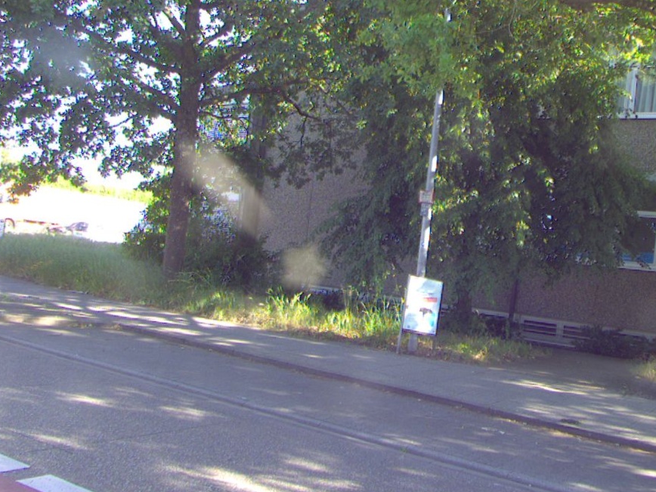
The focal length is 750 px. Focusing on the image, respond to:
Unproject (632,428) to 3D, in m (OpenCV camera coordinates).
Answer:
(3.43, 1.98, 8.08)

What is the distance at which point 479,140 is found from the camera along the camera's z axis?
14.0m

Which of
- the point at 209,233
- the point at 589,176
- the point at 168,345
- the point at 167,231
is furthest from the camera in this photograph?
the point at 167,231

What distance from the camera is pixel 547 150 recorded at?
16.6 m

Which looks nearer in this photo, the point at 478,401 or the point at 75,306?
the point at 478,401

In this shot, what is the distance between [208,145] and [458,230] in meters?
10.4

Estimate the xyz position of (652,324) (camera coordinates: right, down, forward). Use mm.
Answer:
(8199, 1904, 18161)

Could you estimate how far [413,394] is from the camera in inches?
355

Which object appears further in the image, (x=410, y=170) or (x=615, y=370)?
(x=410, y=170)

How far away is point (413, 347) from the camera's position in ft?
39.3

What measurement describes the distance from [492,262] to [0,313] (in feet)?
27.9

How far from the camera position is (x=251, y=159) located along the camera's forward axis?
73.4ft

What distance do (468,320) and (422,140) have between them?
13.9 feet

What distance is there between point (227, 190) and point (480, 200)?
11.5 meters

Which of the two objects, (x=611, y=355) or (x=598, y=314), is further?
(x=598, y=314)

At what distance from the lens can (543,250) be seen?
15114 millimetres

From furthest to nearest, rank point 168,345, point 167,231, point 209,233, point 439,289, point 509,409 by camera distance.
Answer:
point 167,231, point 209,233, point 439,289, point 168,345, point 509,409

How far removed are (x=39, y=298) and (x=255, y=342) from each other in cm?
511

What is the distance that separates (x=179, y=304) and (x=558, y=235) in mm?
7820

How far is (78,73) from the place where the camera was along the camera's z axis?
15.0 metres

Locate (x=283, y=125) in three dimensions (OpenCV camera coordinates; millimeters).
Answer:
(-1228, -3285, 21517)

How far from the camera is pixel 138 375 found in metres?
8.91

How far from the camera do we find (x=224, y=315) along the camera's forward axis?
14.0m
